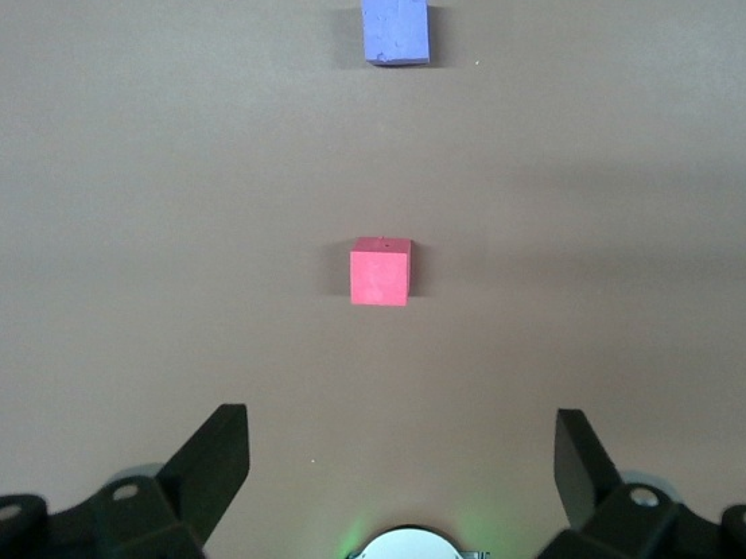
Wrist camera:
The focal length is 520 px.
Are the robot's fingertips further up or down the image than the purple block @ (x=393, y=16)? down
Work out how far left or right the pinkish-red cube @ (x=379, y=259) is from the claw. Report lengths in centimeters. left 4.9 centimeters
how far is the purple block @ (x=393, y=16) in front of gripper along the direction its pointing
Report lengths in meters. 0.345 meters
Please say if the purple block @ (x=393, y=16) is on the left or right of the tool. left
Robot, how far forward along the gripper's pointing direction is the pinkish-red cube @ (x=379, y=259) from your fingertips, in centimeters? 38.5 centimeters
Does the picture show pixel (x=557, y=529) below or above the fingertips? below
